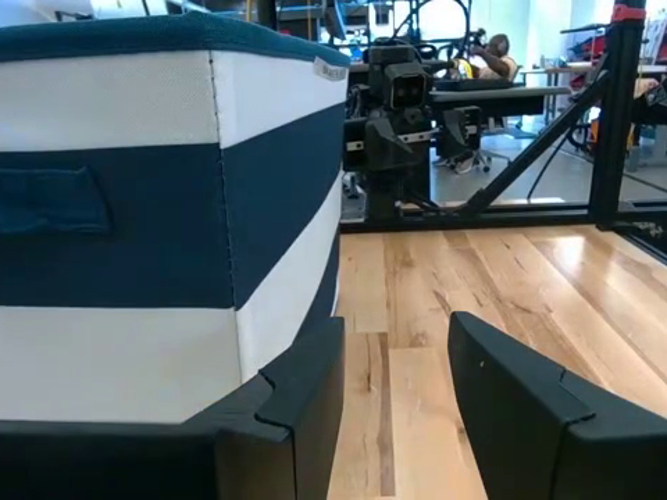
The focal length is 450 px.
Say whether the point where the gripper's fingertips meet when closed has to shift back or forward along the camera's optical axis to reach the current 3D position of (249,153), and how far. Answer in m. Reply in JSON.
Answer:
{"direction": "forward", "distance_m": 0.074}

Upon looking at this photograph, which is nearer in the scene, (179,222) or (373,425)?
(179,222)

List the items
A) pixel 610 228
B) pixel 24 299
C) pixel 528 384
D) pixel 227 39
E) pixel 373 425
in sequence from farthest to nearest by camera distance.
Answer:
pixel 610 228, pixel 373 425, pixel 24 299, pixel 227 39, pixel 528 384

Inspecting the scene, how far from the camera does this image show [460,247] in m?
0.671

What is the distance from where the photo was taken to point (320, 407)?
7.0 cm

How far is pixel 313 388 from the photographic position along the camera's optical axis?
67 mm

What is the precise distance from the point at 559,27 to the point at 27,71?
4.440 metres

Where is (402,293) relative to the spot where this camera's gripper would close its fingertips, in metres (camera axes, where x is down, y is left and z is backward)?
(0.032, -0.066, -0.427)

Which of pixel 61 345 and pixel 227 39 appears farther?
pixel 61 345

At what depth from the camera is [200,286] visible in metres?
0.188

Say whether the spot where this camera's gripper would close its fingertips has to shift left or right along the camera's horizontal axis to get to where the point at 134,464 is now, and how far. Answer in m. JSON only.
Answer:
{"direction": "left", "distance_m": 0.033}

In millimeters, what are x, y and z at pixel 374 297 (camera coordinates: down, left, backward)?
(57, -49, -532)

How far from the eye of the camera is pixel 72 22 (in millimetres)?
150

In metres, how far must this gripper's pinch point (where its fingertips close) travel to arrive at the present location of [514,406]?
0.041

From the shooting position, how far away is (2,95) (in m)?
0.165

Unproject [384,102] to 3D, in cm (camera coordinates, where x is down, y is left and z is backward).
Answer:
(-19.2, -6.7, -58.5)

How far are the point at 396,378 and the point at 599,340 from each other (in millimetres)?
203

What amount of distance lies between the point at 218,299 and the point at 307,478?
0.440 feet

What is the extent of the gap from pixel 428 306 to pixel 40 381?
0.373m

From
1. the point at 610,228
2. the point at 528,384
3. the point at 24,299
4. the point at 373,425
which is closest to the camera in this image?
the point at 528,384

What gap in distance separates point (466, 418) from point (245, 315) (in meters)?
0.125

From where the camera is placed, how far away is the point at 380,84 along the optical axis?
587 millimetres

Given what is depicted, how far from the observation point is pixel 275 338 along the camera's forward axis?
0.244 meters

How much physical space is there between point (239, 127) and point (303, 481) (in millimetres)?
136

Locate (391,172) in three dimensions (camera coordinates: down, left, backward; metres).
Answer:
(-0.125, -0.095, -0.732)

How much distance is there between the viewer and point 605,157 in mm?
685

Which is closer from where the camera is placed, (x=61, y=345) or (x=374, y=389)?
(x=61, y=345)
